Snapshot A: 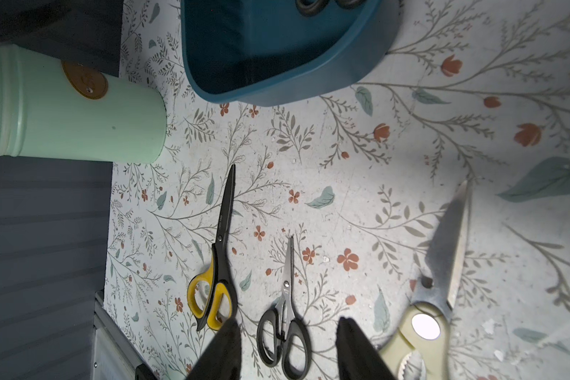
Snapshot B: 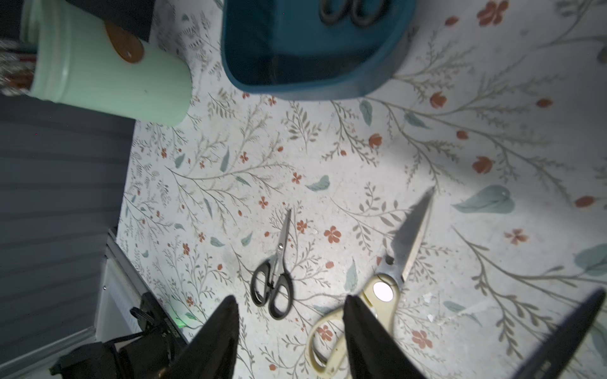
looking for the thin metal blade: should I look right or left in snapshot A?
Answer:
right
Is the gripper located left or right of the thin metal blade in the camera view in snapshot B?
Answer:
left
